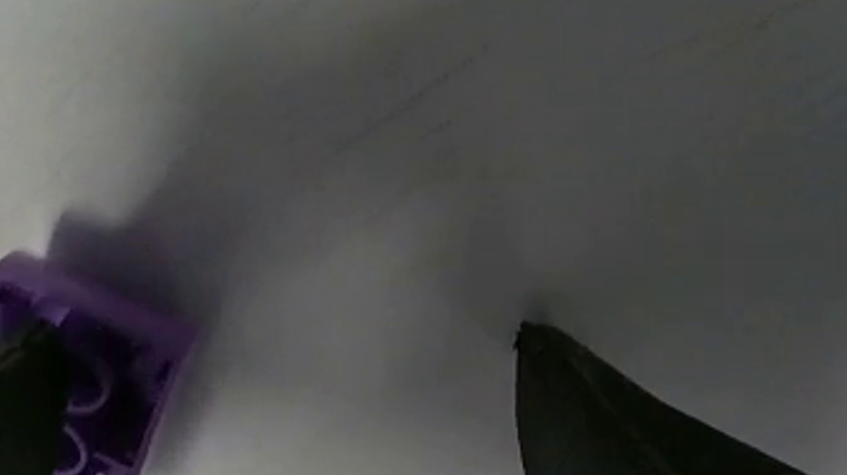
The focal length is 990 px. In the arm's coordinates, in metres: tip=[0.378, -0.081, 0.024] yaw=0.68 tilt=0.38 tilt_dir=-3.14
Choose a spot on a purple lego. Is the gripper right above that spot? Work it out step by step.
Purple lego: at (126, 350)
Spot straight below the gripper: (311, 297)
Gap right in the image ~ -0.025 m
Gap up in the image ~ -0.004 m
Image right, in the arm's axes = (cos(yaw), sin(yaw)) = (cos(0.68), sin(0.68)) = (0.778, 0.629)
Image up, in the arm's axes = (-sin(yaw), cos(yaw)) = (-0.629, 0.778)
Move = gap right * image right + gap up * image up = -0.025 * (0.778, 0.629) + (-0.004) * (-0.629, 0.778) = (-0.017, -0.019) m
Target = tip + move = (0.378, -0.081) + (-0.017, -0.019) = (0.361, -0.100) m
Distance to move = sqrt((-0.017)**2 + (-0.019)**2) = 0.025 m
Lined up (within 0.02 m)? 0.025 >= 0.02, so no
